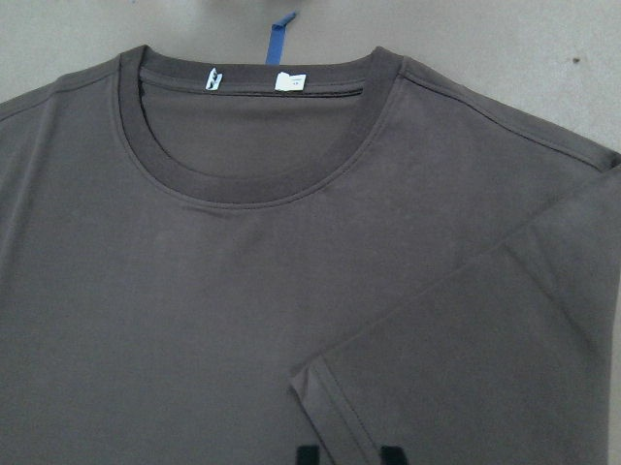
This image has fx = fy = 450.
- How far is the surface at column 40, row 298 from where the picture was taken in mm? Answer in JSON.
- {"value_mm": 292}
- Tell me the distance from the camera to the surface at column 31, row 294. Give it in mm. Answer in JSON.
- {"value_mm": 294}
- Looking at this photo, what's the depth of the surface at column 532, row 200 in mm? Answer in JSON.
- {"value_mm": 246}
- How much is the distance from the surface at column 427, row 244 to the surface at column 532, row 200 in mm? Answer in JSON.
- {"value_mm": 62}
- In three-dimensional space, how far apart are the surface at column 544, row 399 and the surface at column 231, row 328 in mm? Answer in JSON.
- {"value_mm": 169}
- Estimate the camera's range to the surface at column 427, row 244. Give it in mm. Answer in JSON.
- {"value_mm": 252}
